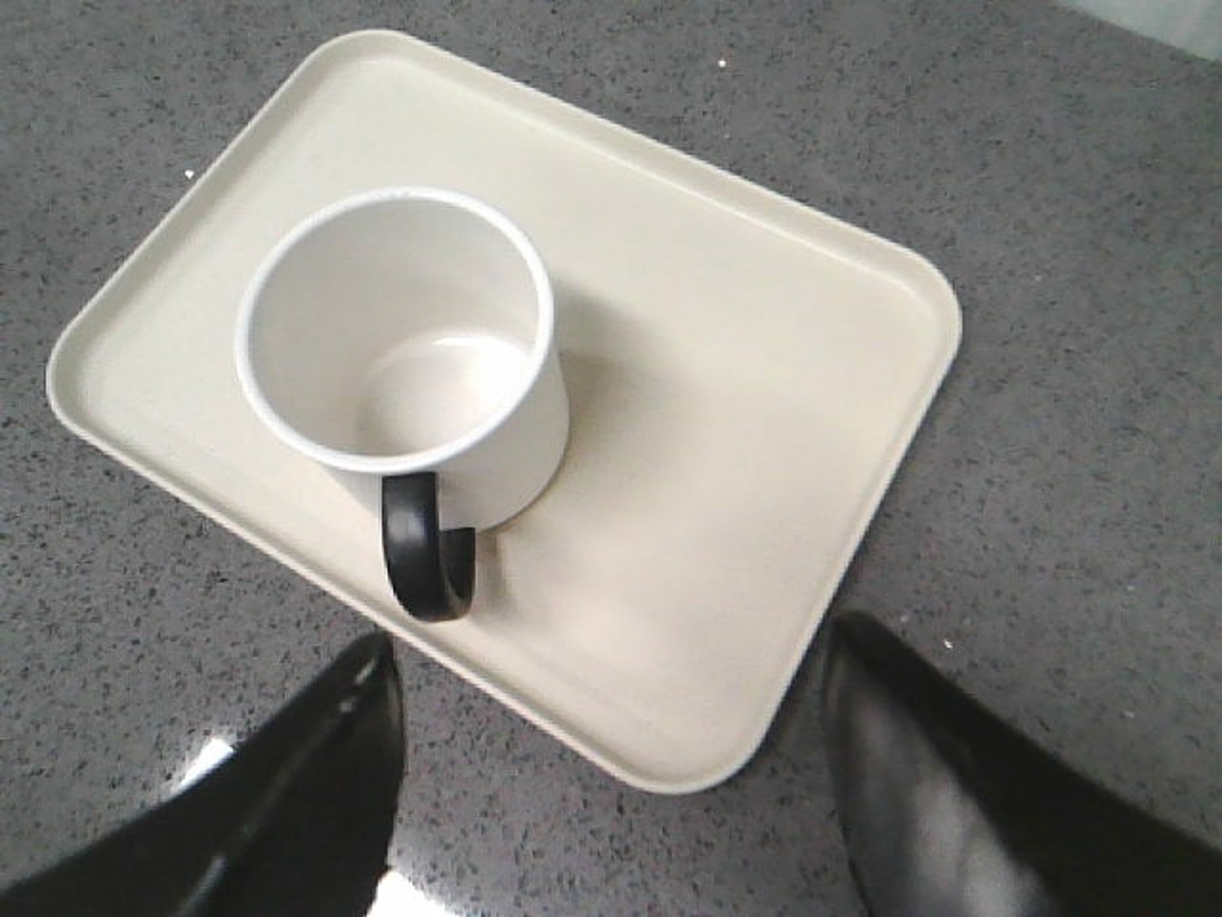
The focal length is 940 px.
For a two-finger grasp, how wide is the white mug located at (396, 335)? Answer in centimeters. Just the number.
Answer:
8.2
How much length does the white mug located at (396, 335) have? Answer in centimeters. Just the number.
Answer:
11.7
